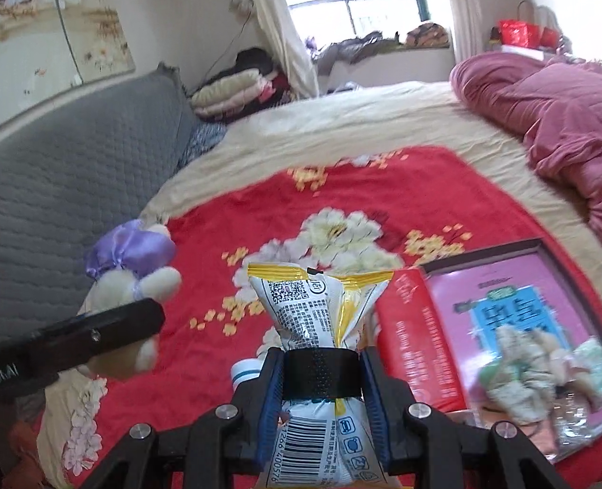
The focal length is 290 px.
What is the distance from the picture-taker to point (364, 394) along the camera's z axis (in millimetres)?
91

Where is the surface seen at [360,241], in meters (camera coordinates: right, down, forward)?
(0.105, -0.006, 0.511)

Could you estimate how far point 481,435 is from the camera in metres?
0.057

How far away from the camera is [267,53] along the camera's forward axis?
229.7 cm

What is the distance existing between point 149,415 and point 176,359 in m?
0.106

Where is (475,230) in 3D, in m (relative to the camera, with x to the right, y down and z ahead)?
(0.302, -0.032, 0.444)

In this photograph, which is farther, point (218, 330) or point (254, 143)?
point (254, 143)

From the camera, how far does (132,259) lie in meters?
0.147

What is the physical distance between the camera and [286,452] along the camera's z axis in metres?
0.080

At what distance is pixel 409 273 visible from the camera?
0.314 meters

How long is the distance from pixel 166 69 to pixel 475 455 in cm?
222.0

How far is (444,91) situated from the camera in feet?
4.172

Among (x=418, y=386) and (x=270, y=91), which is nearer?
(x=418, y=386)

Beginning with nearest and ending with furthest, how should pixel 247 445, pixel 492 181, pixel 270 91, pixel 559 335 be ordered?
pixel 247 445
pixel 559 335
pixel 492 181
pixel 270 91

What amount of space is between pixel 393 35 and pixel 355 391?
3298 millimetres

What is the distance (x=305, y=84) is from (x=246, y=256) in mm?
2138

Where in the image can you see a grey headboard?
(65, 162)

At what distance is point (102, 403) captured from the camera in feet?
1.192

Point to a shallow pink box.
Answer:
(531, 328)
